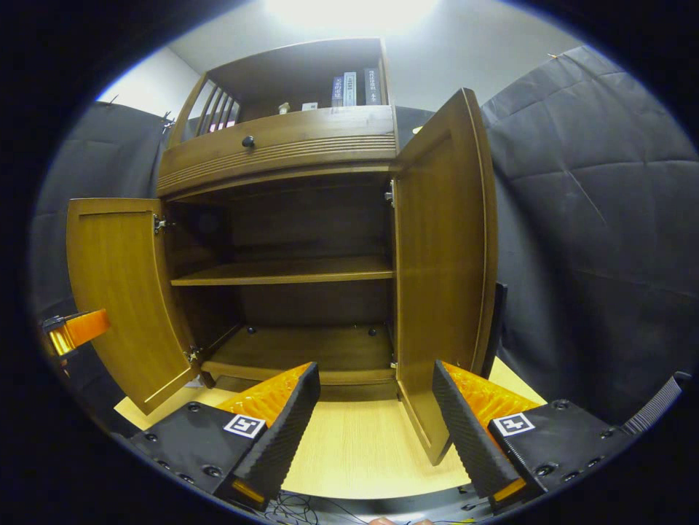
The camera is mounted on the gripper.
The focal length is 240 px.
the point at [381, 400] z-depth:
0.507 m
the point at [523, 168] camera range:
0.692 m
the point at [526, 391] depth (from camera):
0.374 m
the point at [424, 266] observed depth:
0.267 m
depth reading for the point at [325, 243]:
0.775 m
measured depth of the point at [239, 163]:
0.385 m
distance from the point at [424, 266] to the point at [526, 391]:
0.524 m
